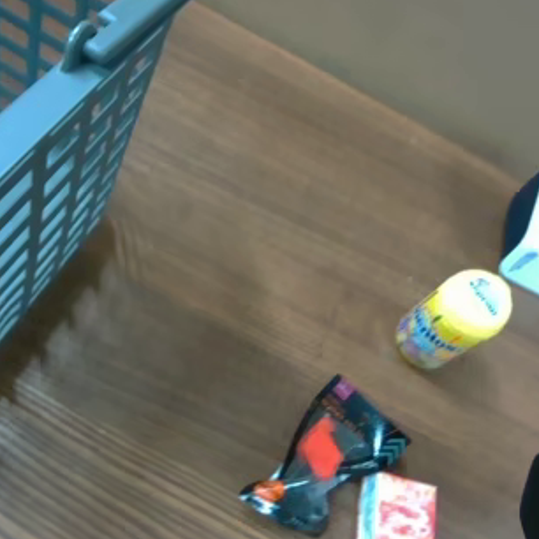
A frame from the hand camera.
| width of the can in scene | 53 mm |
| max dimension of the can | 106 mm |
| depth to the can | 456 mm |
